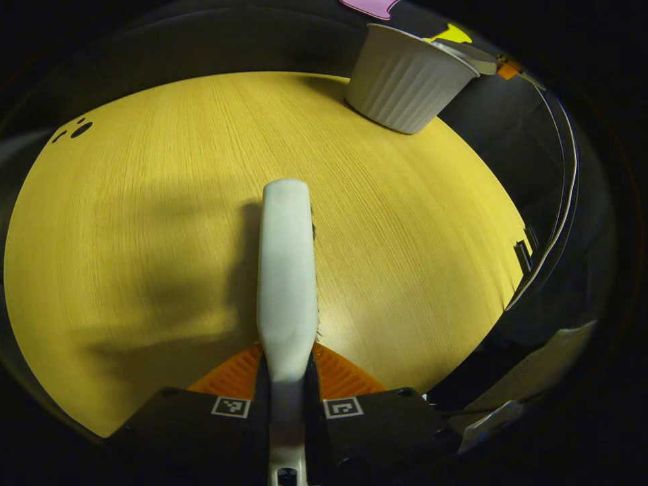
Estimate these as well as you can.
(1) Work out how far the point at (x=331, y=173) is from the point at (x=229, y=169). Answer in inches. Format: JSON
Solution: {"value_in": 4}
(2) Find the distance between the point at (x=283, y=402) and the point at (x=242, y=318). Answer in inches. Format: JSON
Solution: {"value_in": 3}
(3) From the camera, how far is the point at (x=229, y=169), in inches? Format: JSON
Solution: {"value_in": 8}
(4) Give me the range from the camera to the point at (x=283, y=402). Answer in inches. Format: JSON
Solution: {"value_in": 4}
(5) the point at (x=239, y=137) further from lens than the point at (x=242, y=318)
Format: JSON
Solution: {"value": true}
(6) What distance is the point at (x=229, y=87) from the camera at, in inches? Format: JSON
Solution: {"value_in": 11}
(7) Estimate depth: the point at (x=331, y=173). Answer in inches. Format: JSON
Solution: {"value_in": 9}
